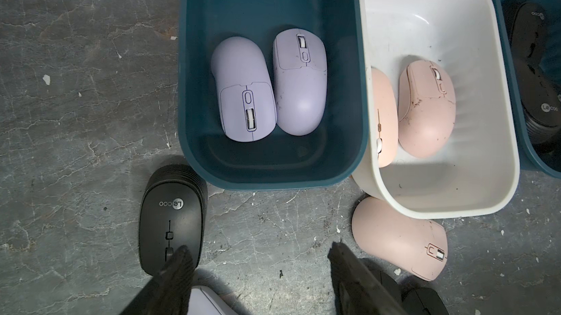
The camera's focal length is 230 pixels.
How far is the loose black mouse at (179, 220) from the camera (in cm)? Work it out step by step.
True span: about 5.8 cm
Edges: (139, 217), (204, 223)
Span in pixels = sqrt((204 - 139)^2 + (223 - 217)^2) = 65 px
Depth = focal length * true span / span in pixels = 230 * 5.8 / 65 = 20.5 cm
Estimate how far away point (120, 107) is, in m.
0.239
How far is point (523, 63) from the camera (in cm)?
26.2
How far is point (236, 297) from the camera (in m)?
0.233
